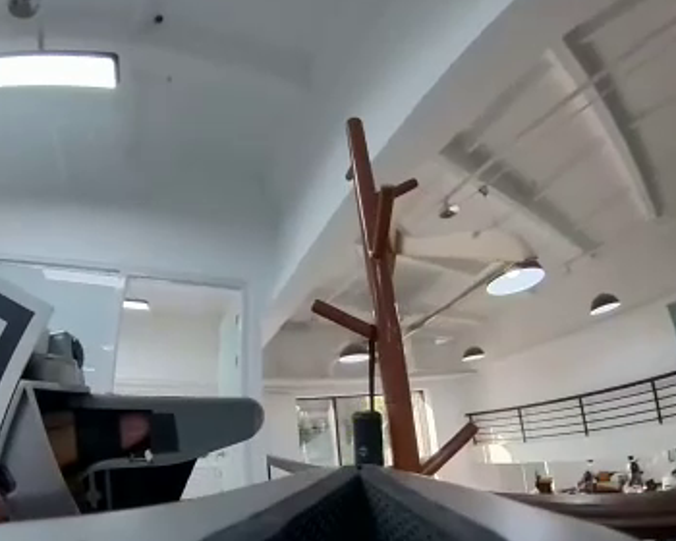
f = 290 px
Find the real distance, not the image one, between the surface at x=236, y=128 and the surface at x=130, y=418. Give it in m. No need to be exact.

Around 3.1 metres.

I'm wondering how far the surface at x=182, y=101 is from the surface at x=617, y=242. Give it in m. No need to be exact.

Around 6.8 metres.

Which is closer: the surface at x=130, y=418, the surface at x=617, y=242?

The surface at x=130, y=418.

